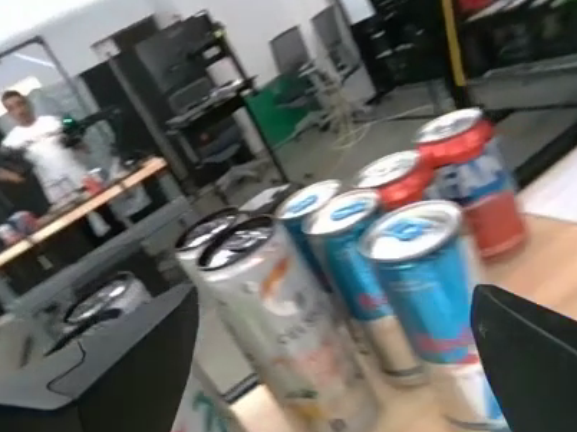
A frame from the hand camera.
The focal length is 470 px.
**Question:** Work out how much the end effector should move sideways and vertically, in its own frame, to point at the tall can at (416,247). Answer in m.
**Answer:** 0.049 meters to the right / 0.029 meters down

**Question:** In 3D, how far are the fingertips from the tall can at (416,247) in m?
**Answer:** 0.118 meters

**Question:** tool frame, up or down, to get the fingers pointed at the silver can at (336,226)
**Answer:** down

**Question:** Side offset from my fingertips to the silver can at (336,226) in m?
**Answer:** 0.019 meters to the right

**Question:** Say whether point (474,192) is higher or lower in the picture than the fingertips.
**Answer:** higher

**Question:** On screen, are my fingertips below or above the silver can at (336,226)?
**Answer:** below

